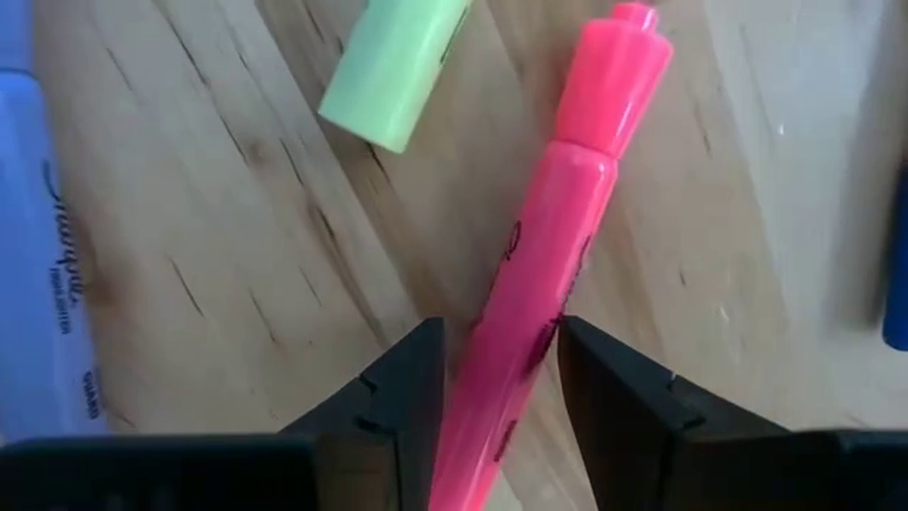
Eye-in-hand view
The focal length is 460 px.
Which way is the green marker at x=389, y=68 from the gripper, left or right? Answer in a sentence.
In this image, the green marker at x=389, y=68 sits on the gripper's left.
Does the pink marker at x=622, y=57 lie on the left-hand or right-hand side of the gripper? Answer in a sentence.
To line up with the pink marker at x=622, y=57, the gripper must shift right.
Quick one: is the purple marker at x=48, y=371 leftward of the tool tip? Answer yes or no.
Yes.
